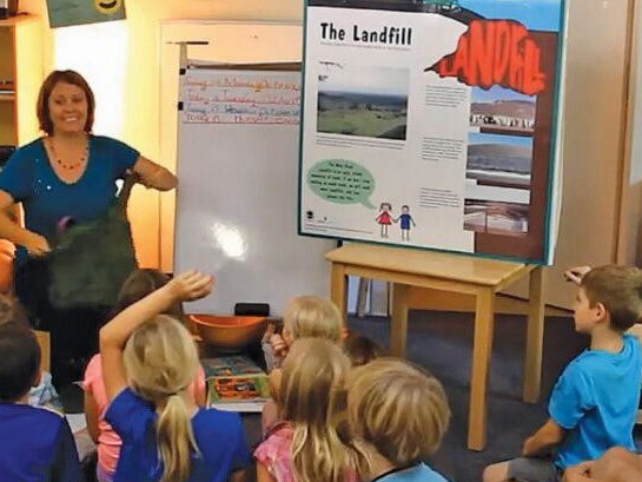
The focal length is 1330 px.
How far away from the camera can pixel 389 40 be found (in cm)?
448

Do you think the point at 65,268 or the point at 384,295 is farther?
the point at 384,295

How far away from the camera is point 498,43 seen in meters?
4.38

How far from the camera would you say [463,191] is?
178 inches

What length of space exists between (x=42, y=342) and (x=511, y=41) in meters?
1.82

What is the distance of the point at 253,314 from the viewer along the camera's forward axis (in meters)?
5.15

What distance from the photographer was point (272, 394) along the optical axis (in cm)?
351

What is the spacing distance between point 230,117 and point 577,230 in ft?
5.33

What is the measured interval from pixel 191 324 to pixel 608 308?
1.84 meters

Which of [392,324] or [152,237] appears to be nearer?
[392,324]

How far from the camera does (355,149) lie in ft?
15.1

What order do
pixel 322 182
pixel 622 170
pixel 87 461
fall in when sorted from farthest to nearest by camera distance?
pixel 622 170, pixel 322 182, pixel 87 461

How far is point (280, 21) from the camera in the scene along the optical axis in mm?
5613

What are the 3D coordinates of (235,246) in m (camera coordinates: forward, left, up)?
(5.26, 0.34, -0.02)

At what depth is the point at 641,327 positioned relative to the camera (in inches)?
181

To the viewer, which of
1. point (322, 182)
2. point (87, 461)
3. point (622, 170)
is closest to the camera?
point (87, 461)

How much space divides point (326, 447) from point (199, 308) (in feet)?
7.52

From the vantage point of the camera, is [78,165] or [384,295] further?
[384,295]

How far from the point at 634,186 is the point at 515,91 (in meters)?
1.27

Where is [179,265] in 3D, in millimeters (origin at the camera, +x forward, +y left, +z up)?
(5270, 561, -98)

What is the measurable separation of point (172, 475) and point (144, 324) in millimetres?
345

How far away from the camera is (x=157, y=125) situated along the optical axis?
5765mm

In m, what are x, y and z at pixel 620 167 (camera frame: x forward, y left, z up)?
(5.59, -1.25, 0.31)
